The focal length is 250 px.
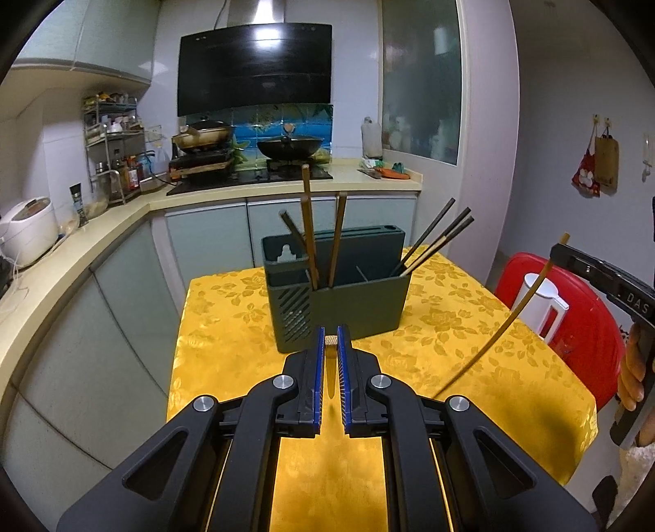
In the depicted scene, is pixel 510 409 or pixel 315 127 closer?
pixel 510 409

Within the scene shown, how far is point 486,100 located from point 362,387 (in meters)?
1.010

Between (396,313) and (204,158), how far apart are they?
0.984 meters

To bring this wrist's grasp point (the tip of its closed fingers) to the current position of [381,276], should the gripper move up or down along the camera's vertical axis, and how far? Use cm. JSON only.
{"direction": "up", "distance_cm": 2.7}

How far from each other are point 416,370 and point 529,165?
222.6cm

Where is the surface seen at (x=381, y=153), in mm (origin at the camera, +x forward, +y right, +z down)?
(1329, 312, -685)

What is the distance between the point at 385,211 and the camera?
1.062m

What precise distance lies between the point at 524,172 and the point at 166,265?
2.639m

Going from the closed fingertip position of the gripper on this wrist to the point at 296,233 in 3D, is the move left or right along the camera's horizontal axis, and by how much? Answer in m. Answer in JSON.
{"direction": "left", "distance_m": 0.032}

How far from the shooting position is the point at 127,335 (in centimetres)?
62.5

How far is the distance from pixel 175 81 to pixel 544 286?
195.8 cm

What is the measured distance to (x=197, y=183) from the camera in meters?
1.005

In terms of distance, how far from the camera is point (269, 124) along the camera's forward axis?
1236mm

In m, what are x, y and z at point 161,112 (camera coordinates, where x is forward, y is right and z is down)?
(1.016, -0.972, -0.935)

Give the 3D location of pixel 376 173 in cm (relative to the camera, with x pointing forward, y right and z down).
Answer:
(107.6, 22.3, -44.9)

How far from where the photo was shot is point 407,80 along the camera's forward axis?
0.941m

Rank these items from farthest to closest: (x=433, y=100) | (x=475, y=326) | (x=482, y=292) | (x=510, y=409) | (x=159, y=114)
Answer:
1. (x=159, y=114)
2. (x=433, y=100)
3. (x=482, y=292)
4. (x=475, y=326)
5. (x=510, y=409)

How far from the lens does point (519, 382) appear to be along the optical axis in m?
0.289

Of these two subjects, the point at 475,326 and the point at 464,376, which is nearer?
the point at 464,376

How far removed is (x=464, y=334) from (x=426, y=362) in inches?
4.27

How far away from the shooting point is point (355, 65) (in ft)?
3.686

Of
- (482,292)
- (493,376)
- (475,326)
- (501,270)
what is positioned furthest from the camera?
(501,270)

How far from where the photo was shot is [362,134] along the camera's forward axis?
1.342 metres

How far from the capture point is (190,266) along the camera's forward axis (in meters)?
1.007

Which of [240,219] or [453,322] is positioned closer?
[453,322]

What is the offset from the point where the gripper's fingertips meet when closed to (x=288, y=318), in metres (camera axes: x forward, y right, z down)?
(0.203, -0.052, 0.027)

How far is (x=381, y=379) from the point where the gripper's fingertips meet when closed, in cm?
5.7
